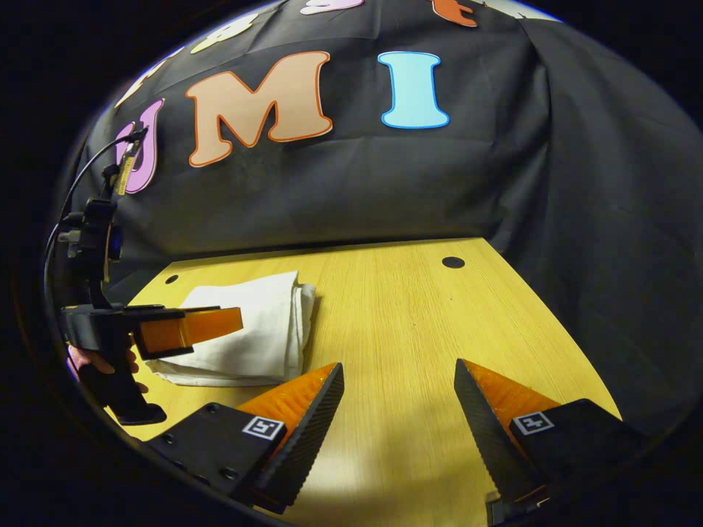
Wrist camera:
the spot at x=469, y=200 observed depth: 0.555 meters.
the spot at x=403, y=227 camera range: 0.607 meters.
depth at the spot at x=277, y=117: 0.432 meters.
